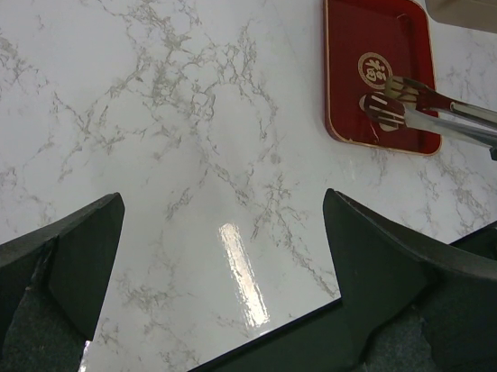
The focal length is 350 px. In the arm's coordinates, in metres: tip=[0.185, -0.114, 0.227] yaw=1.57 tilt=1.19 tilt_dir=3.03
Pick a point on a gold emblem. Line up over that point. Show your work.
Gold emblem: at (375, 69)
Going straight down, the gripper lands at: (166, 238)
Gap right in the image ≈ 0.272 m
Gap up in the image ≈ 0.228 m
Image right, in the arm's axes = (cos(yaw), sin(yaw)) = (cos(1.57), sin(1.57)) = (0.001, 1.000)
Image up, in the arm's axes = (-sin(yaw), cos(yaw)) = (-1.000, 0.001)
Move = gap right × image right + gap up × image up = 0.272 × (0.001, 1.000) + 0.228 × (-1.000, 0.001) = (-0.228, 0.272) m
Goal = tip + move = (0.185, -0.114) + (-0.228, 0.272) = (-0.043, 0.158) m
Length of the move = √((-0.228)² + 0.272²) = 0.355 m
Already lined up (within 0.02 m)? 0.355 ≥ 0.02, so no
